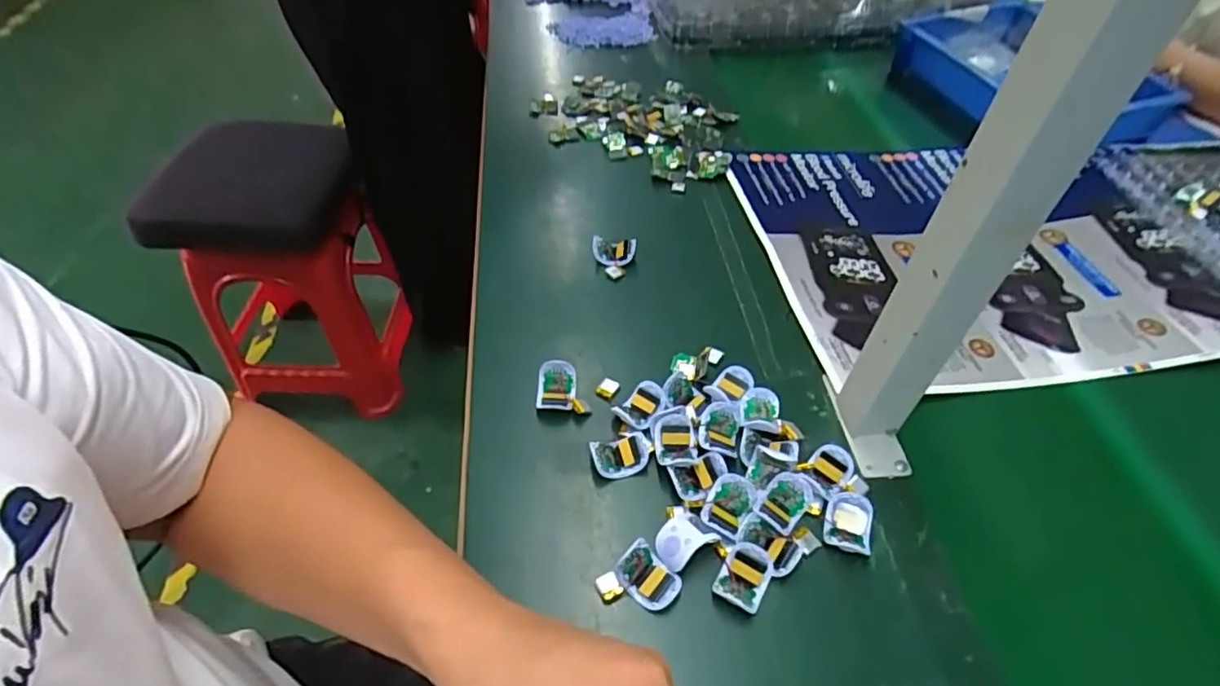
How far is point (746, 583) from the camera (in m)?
0.41
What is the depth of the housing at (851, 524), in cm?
43.9
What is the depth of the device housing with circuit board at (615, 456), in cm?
47.6
